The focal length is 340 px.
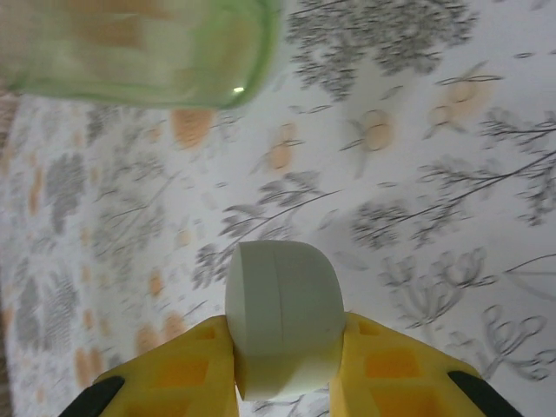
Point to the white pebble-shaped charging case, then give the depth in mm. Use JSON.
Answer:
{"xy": [285, 317], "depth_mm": 77}

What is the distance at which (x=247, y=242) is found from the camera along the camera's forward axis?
9.2 cm

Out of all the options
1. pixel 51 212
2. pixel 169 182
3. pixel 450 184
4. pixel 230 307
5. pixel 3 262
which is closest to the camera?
pixel 230 307

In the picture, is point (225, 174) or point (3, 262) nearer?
point (225, 174)

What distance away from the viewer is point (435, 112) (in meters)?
0.11

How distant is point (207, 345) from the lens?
76mm

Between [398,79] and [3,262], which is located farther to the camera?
[3,262]

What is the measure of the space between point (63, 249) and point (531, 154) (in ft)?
1.35

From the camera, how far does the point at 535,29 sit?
9.2 centimetres

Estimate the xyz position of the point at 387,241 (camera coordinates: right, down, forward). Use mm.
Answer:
(38, 12, 122)

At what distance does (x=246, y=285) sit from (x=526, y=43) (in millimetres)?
101

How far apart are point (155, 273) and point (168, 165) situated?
74 millimetres

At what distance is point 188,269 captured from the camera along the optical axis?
0.673 feet

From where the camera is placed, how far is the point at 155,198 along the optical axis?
0.758 feet

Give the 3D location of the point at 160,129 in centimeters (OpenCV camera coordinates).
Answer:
(-8.0, -5.2, 22.5)

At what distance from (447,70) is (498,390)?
0.325ft

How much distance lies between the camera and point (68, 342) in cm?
35.9

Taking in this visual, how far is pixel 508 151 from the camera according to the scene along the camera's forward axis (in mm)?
97
